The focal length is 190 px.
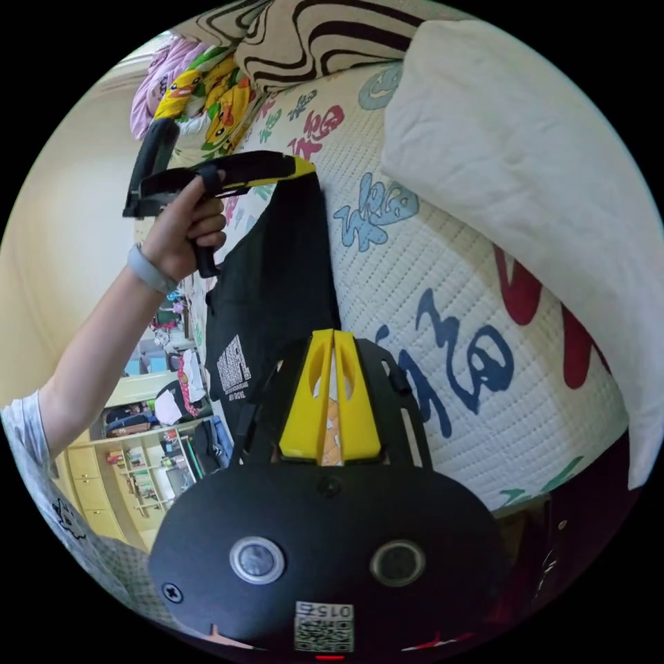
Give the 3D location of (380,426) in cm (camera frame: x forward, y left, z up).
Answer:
(6.5, -1.7, -3.3)

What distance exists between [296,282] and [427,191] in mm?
154

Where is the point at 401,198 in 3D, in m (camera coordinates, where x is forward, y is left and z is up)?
(0.118, -0.051, 0.103)

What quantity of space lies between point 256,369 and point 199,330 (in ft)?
2.734

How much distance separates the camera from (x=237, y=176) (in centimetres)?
12.3

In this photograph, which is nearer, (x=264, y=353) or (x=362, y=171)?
(x=362, y=171)

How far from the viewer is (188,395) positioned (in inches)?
52.31

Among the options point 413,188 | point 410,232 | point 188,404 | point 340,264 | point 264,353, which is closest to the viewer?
point 413,188

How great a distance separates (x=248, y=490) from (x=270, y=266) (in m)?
0.247

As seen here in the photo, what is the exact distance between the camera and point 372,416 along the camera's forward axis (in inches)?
2.70

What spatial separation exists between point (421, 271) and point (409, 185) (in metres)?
0.056

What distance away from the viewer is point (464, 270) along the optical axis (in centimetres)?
9.7

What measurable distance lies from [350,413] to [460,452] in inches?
3.94

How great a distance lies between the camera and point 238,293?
1.096 ft

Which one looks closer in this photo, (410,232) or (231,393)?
(410,232)

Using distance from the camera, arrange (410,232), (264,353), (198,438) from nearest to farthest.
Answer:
1. (410,232)
2. (264,353)
3. (198,438)

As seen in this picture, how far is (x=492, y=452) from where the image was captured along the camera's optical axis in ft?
0.284

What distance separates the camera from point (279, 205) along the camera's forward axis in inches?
7.91

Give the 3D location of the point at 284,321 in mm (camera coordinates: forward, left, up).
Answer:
(228, 59, 18)

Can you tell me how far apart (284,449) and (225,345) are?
1.514ft

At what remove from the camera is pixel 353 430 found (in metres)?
0.064

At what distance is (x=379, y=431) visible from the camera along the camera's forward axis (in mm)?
64

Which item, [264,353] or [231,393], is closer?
[264,353]
